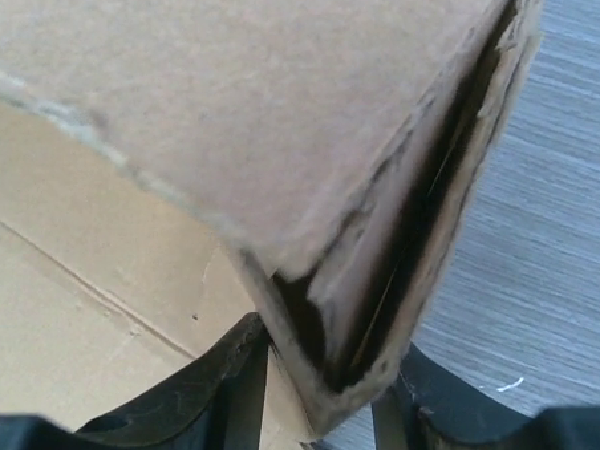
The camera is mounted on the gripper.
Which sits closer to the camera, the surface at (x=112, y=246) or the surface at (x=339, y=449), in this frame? The surface at (x=339, y=449)
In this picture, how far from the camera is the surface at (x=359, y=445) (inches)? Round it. 9 in
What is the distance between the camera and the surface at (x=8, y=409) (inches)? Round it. 10 in
